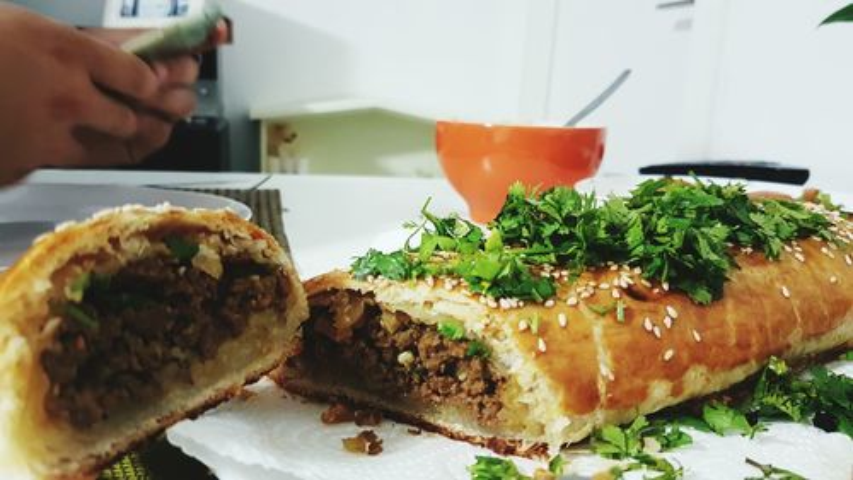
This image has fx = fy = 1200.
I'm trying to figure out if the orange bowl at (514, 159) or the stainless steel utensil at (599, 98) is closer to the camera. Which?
the orange bowl
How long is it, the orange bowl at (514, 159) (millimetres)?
about 126 millimetres
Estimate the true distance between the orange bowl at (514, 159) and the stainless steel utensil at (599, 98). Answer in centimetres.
about 19.3 centimetres
